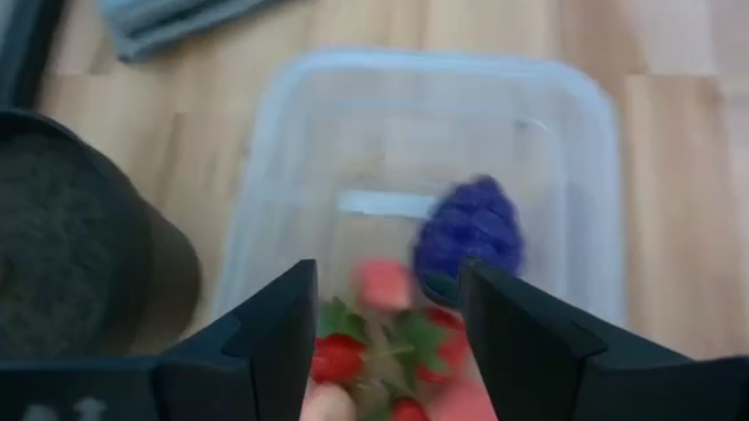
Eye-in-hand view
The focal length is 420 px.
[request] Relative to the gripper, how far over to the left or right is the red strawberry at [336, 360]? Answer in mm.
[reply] Left 15mm
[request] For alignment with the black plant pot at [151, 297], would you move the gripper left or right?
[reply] Left
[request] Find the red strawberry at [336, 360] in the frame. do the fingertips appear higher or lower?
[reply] Higher
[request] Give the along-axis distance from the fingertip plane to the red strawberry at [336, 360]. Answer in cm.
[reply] Around 4.7cm
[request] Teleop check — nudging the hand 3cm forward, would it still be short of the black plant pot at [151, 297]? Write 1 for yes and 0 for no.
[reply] 1
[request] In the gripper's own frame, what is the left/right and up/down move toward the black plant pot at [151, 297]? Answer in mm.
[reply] Left 86mm, then down 34mm
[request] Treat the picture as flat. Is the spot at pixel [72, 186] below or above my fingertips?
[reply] Above
